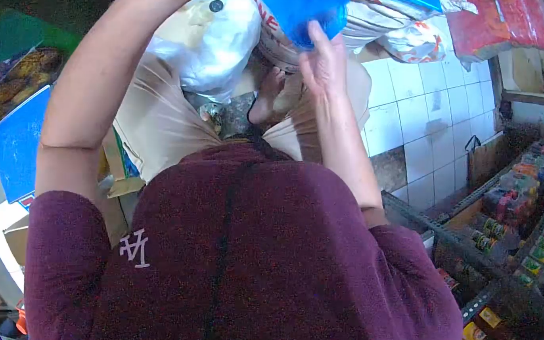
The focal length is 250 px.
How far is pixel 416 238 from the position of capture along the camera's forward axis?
0.883ft

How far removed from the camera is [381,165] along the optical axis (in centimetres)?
101.8

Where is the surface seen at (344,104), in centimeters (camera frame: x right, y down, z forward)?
(10.5, -9.4, 33.4)

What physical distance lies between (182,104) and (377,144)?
83.1cm

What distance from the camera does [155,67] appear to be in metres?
0.381

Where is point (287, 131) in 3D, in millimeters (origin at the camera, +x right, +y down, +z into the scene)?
(32, -77, 491)

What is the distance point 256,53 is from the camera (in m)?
0.729

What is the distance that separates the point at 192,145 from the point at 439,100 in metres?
1.187

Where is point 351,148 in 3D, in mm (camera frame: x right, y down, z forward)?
(116, -31, 342)

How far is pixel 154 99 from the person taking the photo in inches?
15.42

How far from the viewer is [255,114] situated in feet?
2.531

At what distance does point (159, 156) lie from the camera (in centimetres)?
42.3

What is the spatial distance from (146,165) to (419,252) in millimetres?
466

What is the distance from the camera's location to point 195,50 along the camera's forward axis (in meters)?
0.473

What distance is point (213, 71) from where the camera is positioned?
0.501m
